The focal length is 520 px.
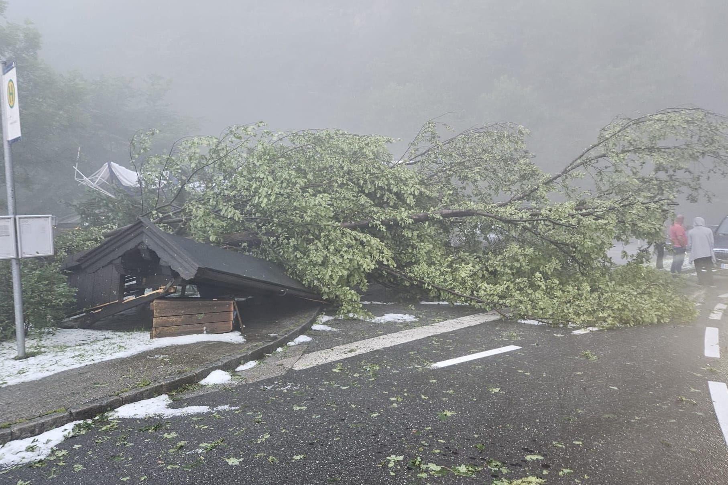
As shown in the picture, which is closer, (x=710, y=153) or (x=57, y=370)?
(x=57, y=370)

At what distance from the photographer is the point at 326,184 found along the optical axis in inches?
391

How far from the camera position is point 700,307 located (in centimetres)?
899

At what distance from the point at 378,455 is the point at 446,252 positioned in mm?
6662

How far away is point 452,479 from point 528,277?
626 centimetres

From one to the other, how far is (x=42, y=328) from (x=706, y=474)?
7000 millimetres

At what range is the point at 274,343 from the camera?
608cm

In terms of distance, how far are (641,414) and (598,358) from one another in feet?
5.46

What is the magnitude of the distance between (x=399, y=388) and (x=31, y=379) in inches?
134

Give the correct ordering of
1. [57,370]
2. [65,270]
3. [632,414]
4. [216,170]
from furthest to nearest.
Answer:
[216,170], [65,270], [57,370], [632,414]

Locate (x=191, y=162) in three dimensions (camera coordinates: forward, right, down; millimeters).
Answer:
(9359, -3103, -1442)

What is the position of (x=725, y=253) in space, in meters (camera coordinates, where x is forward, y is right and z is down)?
(13.98, 9.70, 0.29)

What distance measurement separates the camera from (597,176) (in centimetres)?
1157

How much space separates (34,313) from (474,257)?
6.84 metres

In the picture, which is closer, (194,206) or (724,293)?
(194,206)

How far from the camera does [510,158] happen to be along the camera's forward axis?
11789mm

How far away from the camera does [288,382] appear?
16.2 feet

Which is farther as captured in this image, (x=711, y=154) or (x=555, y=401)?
(x=711, y=154)

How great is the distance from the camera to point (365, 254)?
27.8ft

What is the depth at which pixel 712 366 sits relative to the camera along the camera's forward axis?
5.38m

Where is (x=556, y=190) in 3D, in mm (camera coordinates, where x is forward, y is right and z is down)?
(11227, 4154, -1124)

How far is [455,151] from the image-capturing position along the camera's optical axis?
1181cm

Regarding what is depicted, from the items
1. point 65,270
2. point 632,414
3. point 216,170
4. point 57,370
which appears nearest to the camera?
point 632,414
